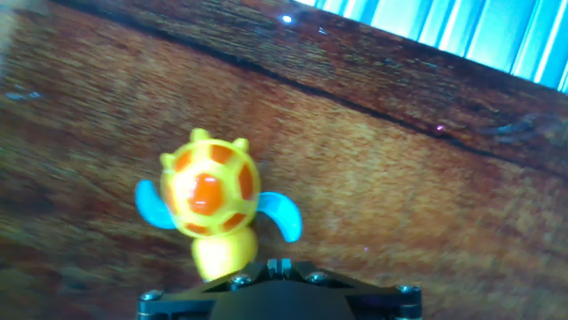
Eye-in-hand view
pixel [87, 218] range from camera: 31.9 cm
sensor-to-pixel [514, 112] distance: 31.5 cm
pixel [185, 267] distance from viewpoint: 31.8 cm
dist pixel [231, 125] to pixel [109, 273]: 15.1 cm
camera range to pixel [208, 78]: 31.8 cm
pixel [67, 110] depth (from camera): 31.9 cm
